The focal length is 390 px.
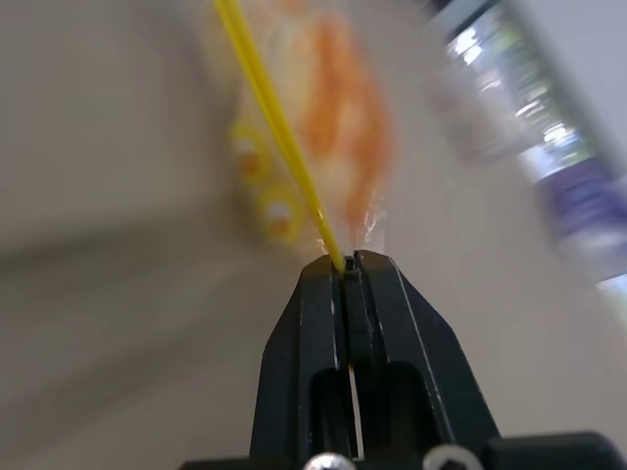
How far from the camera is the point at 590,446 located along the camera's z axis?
0.048 metres

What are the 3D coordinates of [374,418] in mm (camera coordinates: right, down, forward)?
(11, 31, 64)

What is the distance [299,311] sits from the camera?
7.2 cm

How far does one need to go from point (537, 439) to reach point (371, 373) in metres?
0.024

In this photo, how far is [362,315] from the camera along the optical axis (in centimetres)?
7.1

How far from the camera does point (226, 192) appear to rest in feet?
0.454

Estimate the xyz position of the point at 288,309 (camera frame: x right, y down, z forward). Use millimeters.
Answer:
(-4, 14, 74)

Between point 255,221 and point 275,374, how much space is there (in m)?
0.082

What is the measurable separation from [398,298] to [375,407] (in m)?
0.019

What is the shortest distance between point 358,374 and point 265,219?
0.269 ft

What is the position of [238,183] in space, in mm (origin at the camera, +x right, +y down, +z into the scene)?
(-26, -19, 143)

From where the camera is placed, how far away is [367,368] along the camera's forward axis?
65mm

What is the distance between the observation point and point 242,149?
0.144 m

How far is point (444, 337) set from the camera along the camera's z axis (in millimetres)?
65

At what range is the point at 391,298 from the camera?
72 millimetres

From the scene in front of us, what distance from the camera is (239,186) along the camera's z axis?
0.143m
